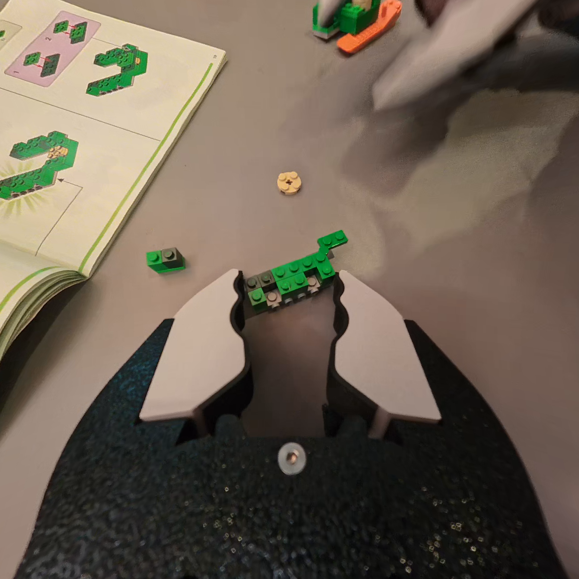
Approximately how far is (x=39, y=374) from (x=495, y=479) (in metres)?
0.187

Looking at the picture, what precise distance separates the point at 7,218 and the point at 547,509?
0.334 meters

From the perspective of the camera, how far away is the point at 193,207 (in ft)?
0.516

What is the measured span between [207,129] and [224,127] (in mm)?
13

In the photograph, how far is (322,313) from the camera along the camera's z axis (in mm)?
144

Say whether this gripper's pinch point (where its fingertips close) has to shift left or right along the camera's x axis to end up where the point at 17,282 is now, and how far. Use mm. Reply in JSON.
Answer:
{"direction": "left", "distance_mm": 126}

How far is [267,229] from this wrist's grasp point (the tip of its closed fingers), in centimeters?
3.6

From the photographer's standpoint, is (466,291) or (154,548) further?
(466,291)

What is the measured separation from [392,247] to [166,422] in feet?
0.496

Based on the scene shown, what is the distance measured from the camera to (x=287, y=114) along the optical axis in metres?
0.184

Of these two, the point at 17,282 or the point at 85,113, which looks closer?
the point at 17,282

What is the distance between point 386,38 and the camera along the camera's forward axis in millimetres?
214

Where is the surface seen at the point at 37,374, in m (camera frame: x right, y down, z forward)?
(-0.129, 0.044, 0.124)

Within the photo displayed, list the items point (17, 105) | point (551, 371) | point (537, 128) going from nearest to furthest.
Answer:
point (551, 371)
point (17, 105)
point (537, 128)

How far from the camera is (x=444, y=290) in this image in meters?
0.152

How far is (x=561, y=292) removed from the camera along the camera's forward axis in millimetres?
156

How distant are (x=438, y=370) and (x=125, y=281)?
0.520ft

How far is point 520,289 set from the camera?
0.155m

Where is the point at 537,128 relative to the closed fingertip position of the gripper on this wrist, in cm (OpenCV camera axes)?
(19.9, -12.1, 5.1)

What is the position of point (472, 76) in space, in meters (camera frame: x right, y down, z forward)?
(0.156, -0.182, 0.207)

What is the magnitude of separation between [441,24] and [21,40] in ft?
0.955

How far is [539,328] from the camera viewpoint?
149 millimetres

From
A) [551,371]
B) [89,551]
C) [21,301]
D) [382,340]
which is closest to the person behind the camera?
[89,551]

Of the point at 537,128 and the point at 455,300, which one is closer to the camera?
the point at 455,300

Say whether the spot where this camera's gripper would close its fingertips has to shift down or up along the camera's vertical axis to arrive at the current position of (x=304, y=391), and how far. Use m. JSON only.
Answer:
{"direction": "down", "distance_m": 0.064}

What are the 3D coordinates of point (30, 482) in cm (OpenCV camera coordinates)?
(-11.9, 8.9, 11.2)

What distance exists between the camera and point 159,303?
0.139 meters
